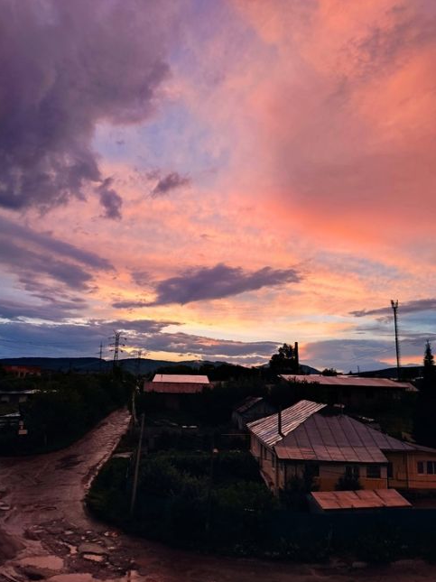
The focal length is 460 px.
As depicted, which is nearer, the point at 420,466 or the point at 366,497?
the point at 366,497

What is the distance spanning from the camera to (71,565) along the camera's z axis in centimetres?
1939

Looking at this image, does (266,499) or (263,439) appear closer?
(266,499)

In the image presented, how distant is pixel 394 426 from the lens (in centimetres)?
5134

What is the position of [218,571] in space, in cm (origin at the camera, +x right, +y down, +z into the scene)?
(0, 1163, 1909)

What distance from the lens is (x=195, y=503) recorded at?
23.0m

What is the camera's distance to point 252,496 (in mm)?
22909

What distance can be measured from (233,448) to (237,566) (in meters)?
24.5

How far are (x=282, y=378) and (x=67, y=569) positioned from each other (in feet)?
167

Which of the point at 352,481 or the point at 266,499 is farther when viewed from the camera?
the point at 352,481

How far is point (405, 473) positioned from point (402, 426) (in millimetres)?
22962

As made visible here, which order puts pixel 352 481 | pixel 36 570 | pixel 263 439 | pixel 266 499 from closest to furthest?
1. pixel 36 570
2. pixel 266 499
3. pixel 352 481
4. pixel 263 439

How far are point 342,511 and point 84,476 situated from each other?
69.2 ft

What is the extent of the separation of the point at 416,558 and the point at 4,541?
18819mm

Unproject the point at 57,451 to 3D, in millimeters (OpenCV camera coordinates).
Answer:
(-15821, 15916, 45514)

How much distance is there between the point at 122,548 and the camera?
850 inches

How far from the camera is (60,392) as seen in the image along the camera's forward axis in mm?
50058

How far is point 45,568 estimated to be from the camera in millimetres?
18935

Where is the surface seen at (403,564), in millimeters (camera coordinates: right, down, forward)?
(7929, 11762, 19823)

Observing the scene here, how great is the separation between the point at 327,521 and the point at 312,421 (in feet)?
33.3

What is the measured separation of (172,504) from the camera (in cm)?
2343

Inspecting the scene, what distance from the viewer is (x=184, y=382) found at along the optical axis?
67449mm

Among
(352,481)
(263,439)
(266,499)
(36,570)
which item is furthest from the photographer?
(263,439)
